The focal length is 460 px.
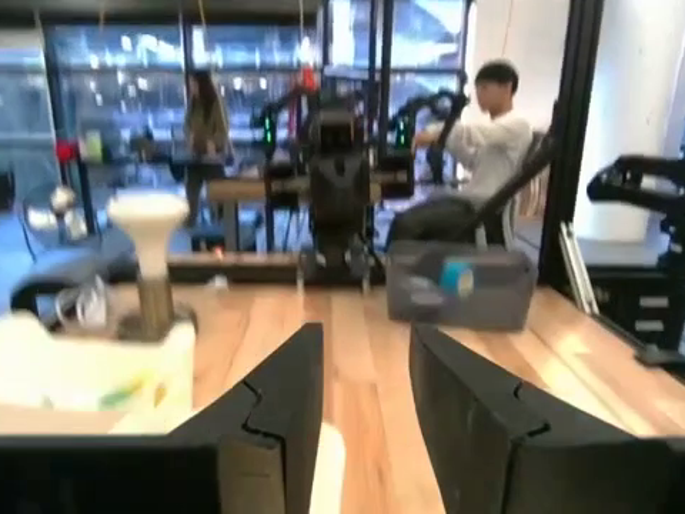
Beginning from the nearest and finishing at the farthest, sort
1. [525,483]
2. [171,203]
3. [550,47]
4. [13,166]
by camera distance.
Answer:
[525,483], [171,203], [550,47], [13,166]

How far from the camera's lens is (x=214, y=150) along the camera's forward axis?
348.1cm

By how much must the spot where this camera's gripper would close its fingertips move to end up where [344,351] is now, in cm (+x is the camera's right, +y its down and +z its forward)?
(-0.4, 9.2, 43.5)

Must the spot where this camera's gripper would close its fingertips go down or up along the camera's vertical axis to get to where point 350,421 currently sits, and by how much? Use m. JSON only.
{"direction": "down", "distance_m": 0.128}

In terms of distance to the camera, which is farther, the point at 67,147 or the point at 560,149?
the point at 67,147

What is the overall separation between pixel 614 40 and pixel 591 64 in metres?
3.731

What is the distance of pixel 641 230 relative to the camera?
3.776 meters

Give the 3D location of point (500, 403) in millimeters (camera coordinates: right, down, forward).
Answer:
(23, 21, 68)

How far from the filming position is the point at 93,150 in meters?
3.801

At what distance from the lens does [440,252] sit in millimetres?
679

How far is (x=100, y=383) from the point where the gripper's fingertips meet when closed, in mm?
413

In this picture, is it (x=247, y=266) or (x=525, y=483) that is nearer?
(x=525, y=483)

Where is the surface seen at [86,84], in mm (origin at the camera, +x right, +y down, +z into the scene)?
(-2342, -1571, 4129)

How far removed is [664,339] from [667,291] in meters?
0.087

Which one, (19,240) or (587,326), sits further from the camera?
(19,240)

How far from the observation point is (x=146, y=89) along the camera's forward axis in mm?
4217

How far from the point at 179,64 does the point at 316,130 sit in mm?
4221

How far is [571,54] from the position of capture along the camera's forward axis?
2.293ft

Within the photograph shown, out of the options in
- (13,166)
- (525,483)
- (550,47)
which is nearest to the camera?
(525,483)

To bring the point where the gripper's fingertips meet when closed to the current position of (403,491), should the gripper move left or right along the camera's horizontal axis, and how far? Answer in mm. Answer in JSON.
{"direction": "right", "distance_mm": 37}

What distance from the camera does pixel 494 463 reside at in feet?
0.216

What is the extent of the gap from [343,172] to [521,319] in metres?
0.296

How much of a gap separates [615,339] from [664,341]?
1.004 ft

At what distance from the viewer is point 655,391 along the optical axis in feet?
1.549

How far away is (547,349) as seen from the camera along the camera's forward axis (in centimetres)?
56.4

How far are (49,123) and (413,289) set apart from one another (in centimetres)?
478.8

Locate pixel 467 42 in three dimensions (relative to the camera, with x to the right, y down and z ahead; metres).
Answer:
(1.055, -1.823, 3.960)
